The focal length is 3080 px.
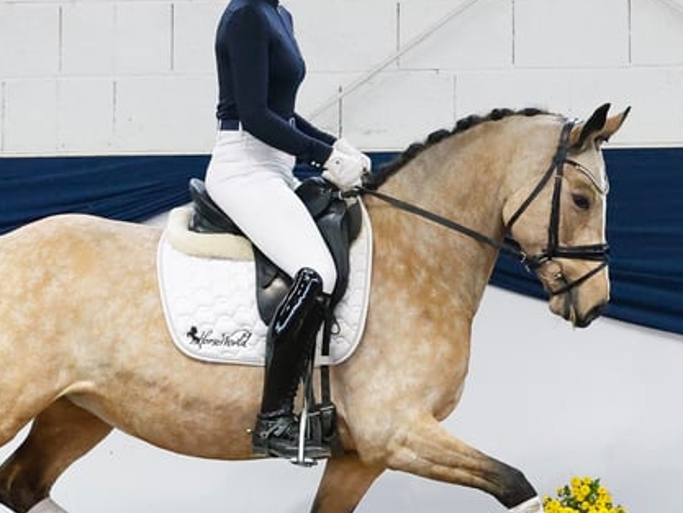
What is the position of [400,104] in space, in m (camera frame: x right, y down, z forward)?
(0.25, -0.65, 13.16)

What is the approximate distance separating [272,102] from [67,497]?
10.8 feet

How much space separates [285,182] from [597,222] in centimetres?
99

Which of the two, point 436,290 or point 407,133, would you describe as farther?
point 407,133

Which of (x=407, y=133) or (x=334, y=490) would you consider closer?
(x=334, y=490)

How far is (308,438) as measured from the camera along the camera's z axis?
375 inches

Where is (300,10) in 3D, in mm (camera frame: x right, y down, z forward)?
(-176, -1054, 13211)

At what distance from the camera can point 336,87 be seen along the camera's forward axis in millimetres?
13151

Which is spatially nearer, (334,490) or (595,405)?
(334,490)

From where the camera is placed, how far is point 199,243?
32.1 ft

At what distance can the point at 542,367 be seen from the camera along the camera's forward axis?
1255 centimetres

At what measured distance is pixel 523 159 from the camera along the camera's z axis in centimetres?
984

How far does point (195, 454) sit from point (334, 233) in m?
0.96

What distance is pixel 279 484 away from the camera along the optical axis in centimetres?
1256

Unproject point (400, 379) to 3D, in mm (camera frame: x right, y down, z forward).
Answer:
(182, 378, 9492)

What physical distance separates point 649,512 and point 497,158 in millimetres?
2847

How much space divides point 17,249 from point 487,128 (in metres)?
1.59

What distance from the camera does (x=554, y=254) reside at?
31.8 ft

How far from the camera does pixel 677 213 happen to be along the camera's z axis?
12.5m

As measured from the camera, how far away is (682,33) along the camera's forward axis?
42.8ft

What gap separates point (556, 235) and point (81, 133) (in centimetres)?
411
